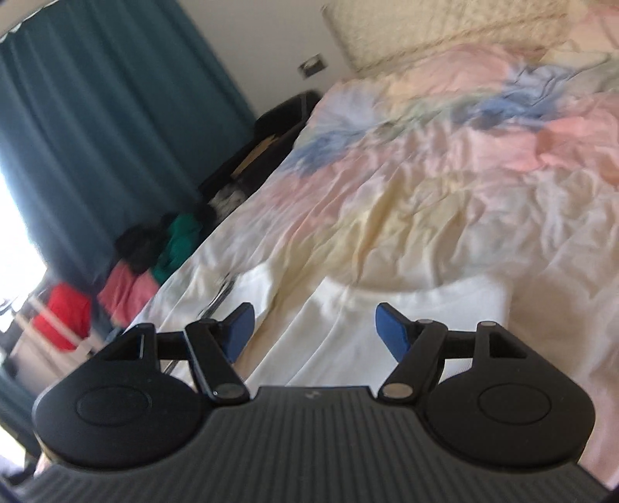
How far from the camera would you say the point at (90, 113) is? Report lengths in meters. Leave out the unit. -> 1.109
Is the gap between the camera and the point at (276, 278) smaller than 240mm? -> no
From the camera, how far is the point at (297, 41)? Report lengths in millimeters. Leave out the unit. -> 1214
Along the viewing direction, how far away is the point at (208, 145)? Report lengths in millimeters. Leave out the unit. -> 1616
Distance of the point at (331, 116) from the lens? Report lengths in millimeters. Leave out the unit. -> 840
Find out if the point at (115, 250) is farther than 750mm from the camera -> yes
